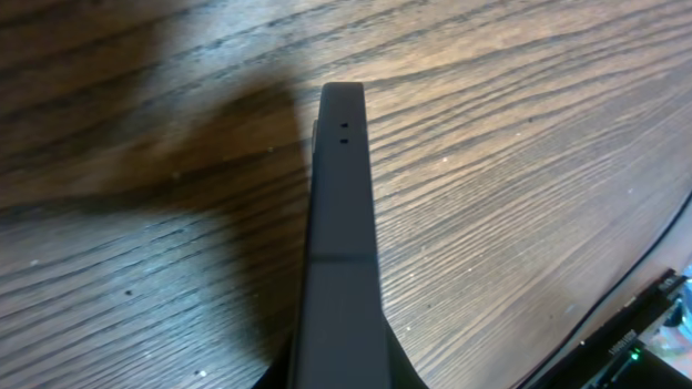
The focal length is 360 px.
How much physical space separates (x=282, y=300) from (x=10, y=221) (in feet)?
0.25

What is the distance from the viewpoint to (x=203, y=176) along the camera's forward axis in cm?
9.1

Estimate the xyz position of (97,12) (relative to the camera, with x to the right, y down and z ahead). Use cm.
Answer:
(-4.6, -3.4, 6.6)

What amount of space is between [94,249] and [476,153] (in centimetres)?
12.8

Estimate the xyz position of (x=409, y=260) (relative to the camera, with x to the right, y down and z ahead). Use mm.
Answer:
(27, 28, 153)

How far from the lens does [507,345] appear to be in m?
0.07

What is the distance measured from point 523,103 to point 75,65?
14.3 centimetres

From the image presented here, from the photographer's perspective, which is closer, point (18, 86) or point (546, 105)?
point (18, 86)

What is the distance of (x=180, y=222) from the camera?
93mm

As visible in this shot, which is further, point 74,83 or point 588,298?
point 588,298

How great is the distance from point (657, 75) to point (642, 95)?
0.46 inches

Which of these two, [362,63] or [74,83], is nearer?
[74,83]

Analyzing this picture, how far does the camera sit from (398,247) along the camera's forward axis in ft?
0.48

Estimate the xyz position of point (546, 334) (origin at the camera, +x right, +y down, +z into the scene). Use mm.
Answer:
(173, 121, 309)

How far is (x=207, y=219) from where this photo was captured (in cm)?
9.7

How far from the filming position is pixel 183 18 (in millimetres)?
73

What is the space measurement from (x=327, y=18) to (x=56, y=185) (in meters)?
0.07

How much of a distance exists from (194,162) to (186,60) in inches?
0.94

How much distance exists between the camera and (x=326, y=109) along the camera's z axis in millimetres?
83

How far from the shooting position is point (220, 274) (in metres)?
0.11

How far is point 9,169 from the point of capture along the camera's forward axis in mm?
70

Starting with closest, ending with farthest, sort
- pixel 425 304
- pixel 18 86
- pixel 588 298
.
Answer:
pixel 18 86 < pixel 425 304 < pixel 588 298

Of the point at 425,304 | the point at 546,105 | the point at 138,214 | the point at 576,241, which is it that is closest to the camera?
the point at 138,214
